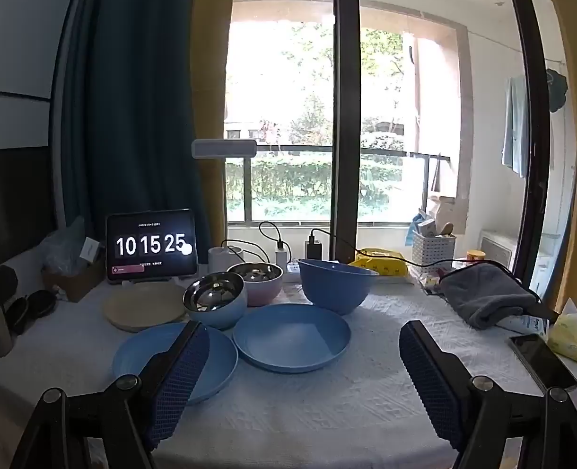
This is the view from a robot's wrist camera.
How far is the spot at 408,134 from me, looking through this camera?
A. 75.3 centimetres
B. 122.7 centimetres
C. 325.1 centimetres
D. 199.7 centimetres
D.
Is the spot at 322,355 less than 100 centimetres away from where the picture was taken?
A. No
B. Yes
B.
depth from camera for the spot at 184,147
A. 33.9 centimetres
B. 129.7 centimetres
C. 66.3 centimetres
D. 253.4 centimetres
C.
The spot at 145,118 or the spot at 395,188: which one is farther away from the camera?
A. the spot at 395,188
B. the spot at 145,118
A.
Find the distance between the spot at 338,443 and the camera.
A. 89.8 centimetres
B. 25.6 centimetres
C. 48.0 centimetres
B.
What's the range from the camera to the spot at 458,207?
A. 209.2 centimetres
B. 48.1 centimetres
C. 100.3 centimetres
A.
